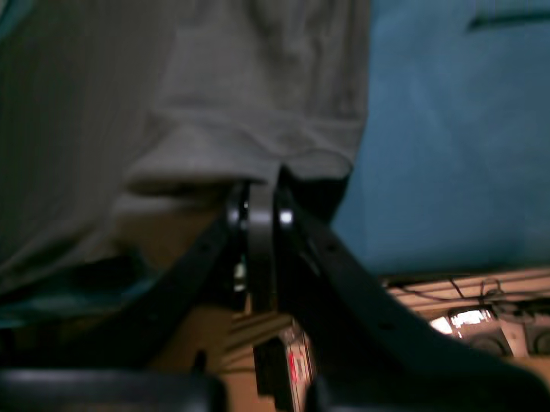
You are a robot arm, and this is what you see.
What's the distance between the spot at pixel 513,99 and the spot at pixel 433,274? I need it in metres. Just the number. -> 0.101
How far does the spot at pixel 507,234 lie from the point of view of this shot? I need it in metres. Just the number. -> 0.161
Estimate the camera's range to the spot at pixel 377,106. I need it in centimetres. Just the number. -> 19.4
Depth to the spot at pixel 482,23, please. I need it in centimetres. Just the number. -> 17.4
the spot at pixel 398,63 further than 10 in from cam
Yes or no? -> No
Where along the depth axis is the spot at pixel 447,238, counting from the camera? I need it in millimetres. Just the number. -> 173
